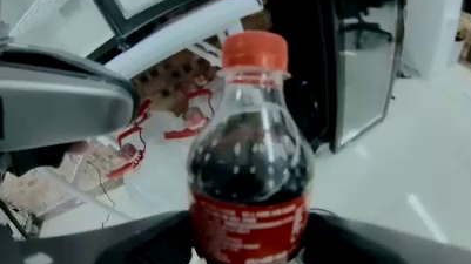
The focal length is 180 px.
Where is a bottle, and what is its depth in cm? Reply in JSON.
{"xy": [250, 160], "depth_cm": 6.4}
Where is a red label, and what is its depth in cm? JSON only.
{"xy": [242, 237], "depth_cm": 6.4}
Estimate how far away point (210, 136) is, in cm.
7.4
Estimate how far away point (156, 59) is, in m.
0.223
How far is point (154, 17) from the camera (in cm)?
34.3
